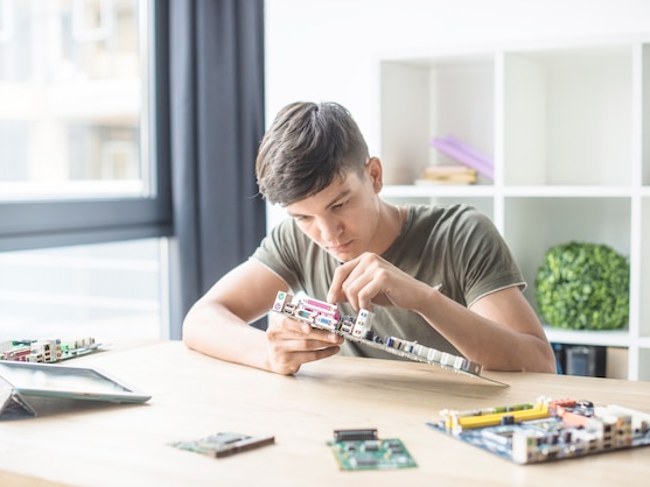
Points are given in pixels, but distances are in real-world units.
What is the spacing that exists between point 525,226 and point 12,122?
161cm

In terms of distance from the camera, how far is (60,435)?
47.0 inches

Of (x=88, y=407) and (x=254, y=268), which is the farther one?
(x=254, y=268)

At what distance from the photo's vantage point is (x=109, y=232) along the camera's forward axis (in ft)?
9.79

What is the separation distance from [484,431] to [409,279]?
15.6 inches

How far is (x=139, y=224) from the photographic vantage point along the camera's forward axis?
312 cm

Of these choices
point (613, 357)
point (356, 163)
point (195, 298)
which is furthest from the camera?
point (195, 298)

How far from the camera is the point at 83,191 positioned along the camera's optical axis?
9.92 feet

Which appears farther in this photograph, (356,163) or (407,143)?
(407,143)

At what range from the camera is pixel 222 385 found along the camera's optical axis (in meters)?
1.48

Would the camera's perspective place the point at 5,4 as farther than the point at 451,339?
Yes

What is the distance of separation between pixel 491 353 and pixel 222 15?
2.04 meters

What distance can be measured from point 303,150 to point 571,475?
833 millimetres

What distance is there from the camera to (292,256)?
6.63 ft

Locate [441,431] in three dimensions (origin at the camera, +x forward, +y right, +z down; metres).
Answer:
(1.16, 0.15, 0.24)

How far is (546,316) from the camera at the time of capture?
2.61 metres

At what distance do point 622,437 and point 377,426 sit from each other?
1.02ft

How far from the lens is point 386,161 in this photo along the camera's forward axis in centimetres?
280

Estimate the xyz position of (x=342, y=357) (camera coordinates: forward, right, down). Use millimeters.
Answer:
(1708, 33, 216)

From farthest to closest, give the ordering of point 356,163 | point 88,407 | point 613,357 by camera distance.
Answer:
point 613,357
point 356,163
point 88,407

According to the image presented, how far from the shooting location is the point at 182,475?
100 centimetres

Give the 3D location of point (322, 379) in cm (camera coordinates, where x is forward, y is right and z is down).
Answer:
(152, 0, 23)

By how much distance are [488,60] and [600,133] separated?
16.7 inches
